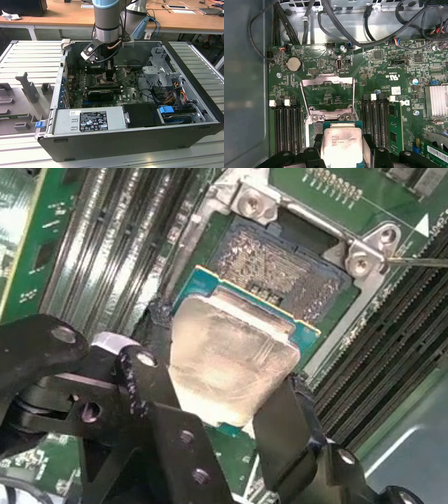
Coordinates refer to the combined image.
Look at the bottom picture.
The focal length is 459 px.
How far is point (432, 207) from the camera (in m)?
0.160
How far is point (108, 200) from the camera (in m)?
0.158
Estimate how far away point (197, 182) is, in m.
0.155
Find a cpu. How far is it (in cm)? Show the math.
Position in the image: (229, 355)
Endpoints: (171, 326), (278, 385)
Apparent size = sqrt((278 - 171)**2 + (385 - 326)**2) = 122 px
Real size ~ 4.1 cm
Depth = focal length * real size / apparent size = 459 * 4.1 / 122 = 15.4 cm
